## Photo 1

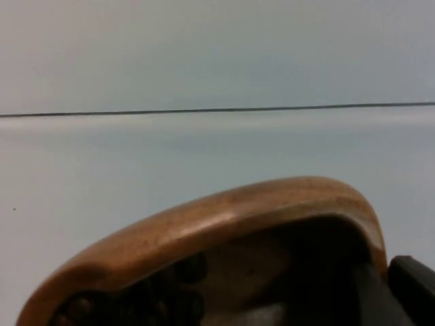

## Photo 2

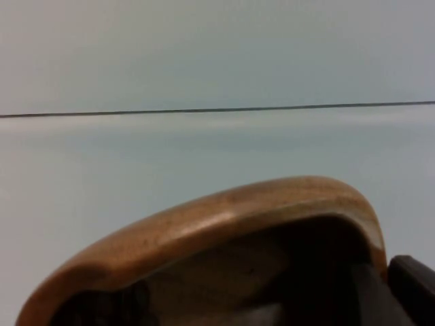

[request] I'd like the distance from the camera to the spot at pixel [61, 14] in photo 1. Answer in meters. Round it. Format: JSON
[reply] {"answer_m": 0.40}
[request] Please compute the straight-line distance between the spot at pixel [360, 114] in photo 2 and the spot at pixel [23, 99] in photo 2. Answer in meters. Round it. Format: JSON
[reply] {"answer_m": 0.39}
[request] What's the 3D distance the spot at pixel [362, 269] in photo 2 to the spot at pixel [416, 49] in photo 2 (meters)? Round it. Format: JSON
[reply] {"answer_m": 0.44}
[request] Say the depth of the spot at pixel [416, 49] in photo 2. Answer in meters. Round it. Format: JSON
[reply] {"answer_m": 0.47}
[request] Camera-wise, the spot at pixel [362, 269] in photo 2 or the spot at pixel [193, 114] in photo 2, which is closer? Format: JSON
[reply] {"answer": "spot at pixel [362, 269] in photo 2"}
